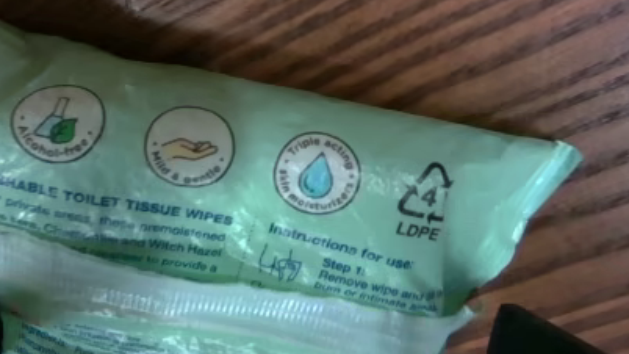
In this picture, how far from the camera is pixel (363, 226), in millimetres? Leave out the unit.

78

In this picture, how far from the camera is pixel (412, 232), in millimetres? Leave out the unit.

79

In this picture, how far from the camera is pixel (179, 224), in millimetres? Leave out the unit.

76

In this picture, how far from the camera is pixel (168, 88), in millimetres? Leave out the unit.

78

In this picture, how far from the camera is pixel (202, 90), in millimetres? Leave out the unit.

79

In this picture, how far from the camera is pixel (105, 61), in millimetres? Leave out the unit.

79

